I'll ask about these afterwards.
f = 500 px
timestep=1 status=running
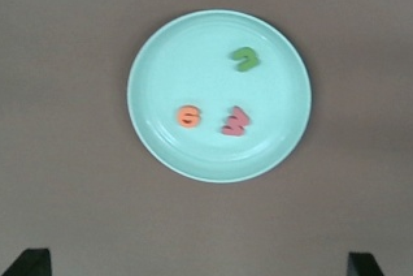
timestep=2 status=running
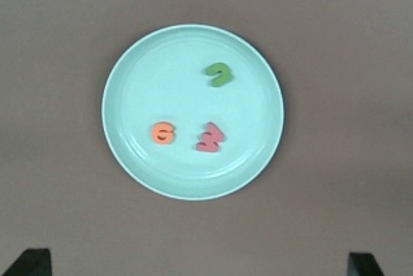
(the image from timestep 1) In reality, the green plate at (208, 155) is 7.9 in wide.
